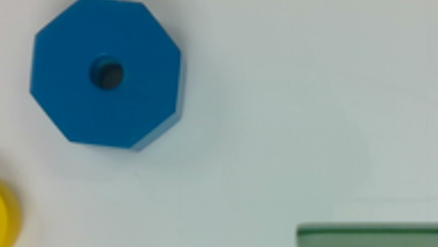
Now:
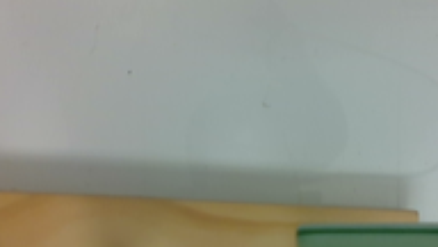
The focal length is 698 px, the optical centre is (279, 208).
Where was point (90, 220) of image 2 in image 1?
out of view
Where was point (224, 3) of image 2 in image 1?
out of view
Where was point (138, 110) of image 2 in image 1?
out of view
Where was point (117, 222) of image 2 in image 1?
out of view
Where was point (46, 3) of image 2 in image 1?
out of view
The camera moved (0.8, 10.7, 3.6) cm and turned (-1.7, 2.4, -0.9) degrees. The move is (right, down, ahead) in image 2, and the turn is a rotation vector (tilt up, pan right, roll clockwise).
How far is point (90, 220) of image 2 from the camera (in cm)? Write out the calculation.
In image 1: out of view, so can't triangulate
Depth ≈ 31.3 cm
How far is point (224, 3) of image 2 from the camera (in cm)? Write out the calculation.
In image 1: out of view, so can't triangulate
Depth ≈ 33.1 cm
